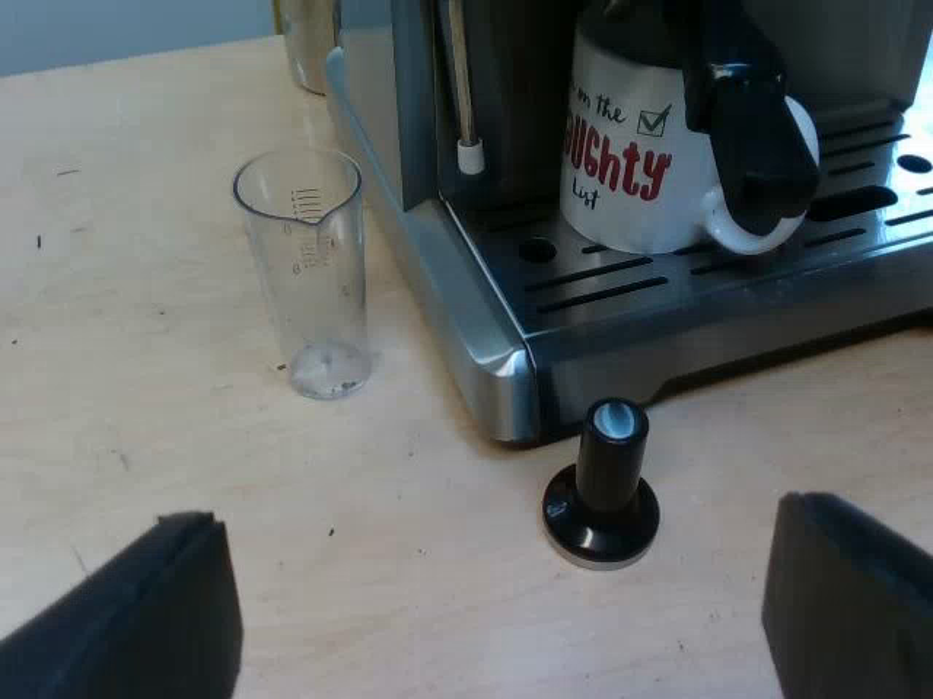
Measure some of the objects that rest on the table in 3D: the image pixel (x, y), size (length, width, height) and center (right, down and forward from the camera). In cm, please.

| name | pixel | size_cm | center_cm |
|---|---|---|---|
| black coffee tamper | [599, 513] | [4.8, 3.9, 6.7] | [5.5, 5.5, 35.4] |

